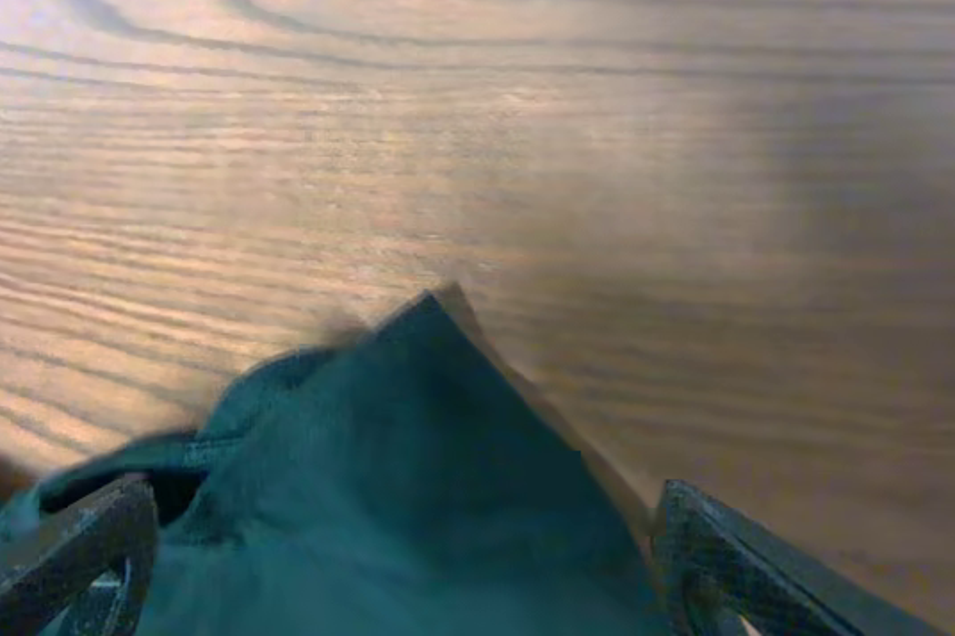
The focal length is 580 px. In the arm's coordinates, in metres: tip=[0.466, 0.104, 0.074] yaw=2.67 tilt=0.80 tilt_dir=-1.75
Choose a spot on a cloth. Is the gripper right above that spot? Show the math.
Cloth: at (383, 508)
Where the gripper would land: (481, 518)
Gap right in the picture ≈ -0.029 m
Gap up in the picture ≈ 0.002 m
Picture right, in the arm's axes = (cos(yaw), sin(yaw)) = (cos(2.67), sin(2.67)) = (-0.891, 0.454)
Picture up, in the arm's axes = (-sin(yaw), cos(yaw)) = (-0.454, -0.891)
Move = gap right × picture right + gap up × picture up = -0.029 × (-0.891, 0.454) + 0.002 × (-0.454, -0.891) = (0.025, -0.015) m
Goal = tip + move = (0.466, 0.104) + (0.025, -0.015) = (0.491, 0.089) m
Distance to move = √(0.025² + (-0.015)²) = 0.029 m
Lined up (within 0.02 m)? 0.029 ≥ 0.02, so no
